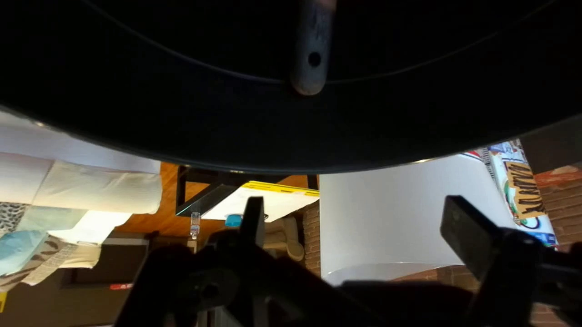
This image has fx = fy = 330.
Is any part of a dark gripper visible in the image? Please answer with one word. Yes
Pick the farther one: the point at [13, 155] or the point at [369, 190]. The point at [13, 155]
What is the distance between the camera and the point at pixel [311, 75] in centimeters? 20.9 centimeters
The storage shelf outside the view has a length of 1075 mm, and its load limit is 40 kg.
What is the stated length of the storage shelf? The stated length of the storage shelf is 1075 mm.
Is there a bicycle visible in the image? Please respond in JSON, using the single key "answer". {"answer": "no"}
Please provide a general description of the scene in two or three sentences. A large, dark, rounded surface fills the upper part of the view, with the end of a slender handle-like object that has a hole in it visible against it. Below are dark gripper parts, a plain white panel or sheet, and an orange-brown wooden surface. Pale and patterned fabric-like pieces appear on the left, and a colourful printed item appears on the right.
